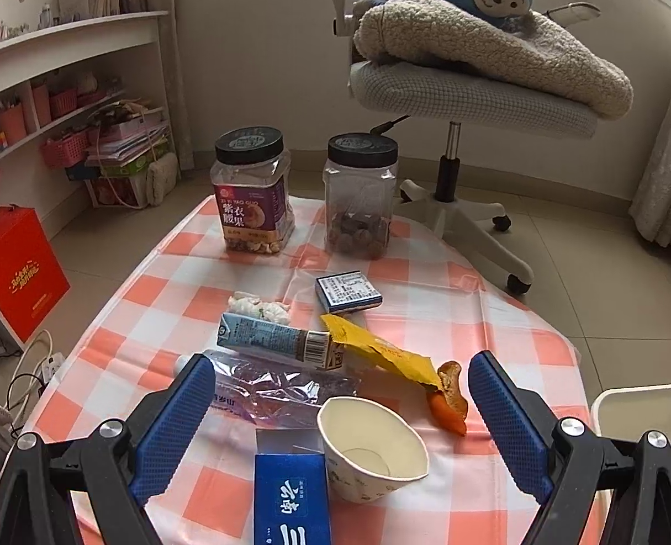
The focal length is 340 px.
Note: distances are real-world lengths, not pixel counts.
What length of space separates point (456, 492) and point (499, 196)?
123.1 centimetres

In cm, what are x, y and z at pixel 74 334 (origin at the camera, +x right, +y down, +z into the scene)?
(-68.2, 16.6, 68.5)

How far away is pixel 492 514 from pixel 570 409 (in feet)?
0.498

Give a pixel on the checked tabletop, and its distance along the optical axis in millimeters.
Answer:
[217, 287], 440 millimeters

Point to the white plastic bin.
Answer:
(648, 414)

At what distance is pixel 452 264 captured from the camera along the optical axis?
470 mm

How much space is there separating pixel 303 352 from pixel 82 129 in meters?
1.304

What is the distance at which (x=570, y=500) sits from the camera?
0.044 metres

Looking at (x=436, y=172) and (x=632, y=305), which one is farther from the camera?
(x=436, y=172)

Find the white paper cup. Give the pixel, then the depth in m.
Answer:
(371,448), 0.219 m

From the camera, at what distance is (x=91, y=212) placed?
117.0 centimetres

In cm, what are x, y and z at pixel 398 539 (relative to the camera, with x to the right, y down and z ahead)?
(4.9, 21.6, 20.9)

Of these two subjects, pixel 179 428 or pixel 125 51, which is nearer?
pixel 179 428

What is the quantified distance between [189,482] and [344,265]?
0.335 m

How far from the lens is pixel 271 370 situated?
29.4 cm

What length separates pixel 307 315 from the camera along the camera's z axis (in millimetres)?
397

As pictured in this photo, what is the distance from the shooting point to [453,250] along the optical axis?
518mm

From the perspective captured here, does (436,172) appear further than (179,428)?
Yes

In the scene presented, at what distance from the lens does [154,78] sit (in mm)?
1059

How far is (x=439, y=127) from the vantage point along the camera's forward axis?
3.837 ft
